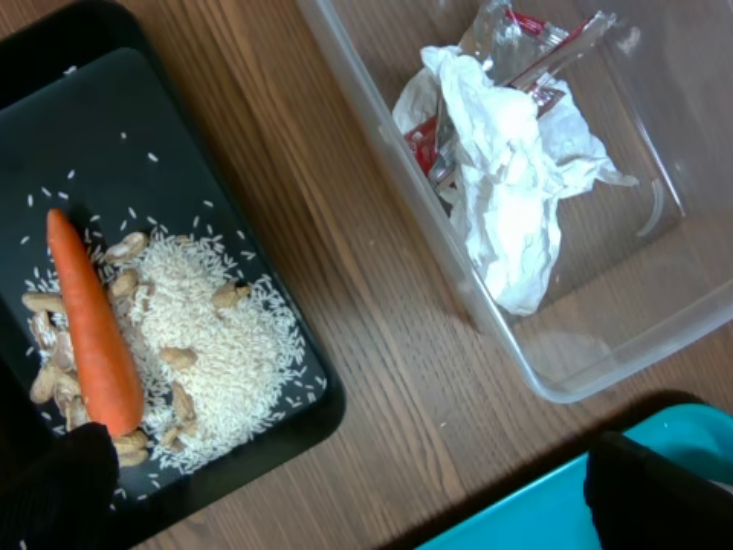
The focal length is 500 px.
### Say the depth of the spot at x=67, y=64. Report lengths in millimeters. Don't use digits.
Two hundred eighty-four millimetres

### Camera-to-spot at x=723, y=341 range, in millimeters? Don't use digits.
Three hundred forty-three millimetres

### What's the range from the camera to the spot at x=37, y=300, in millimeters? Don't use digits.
Two hundred ninety millimetres

